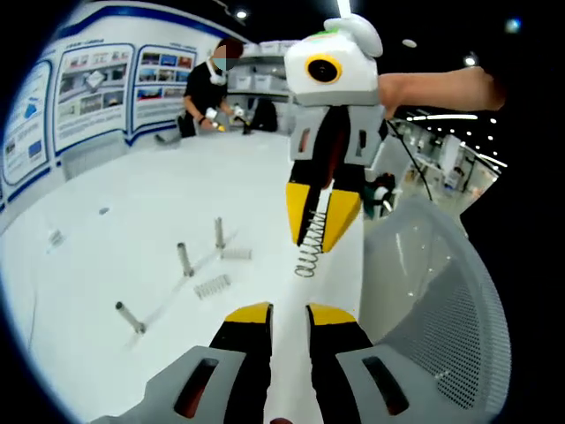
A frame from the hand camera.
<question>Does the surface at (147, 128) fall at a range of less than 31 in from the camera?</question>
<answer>No</answer>
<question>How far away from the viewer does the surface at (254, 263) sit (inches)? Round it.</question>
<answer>That's 11 in.</answer>
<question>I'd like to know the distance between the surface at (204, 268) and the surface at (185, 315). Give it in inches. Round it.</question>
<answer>About 3 in, straight-line.</answer>
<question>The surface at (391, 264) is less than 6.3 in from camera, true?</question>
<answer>No</answer>
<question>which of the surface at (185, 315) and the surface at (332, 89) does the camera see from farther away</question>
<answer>The surface at (185, 315).</answer>
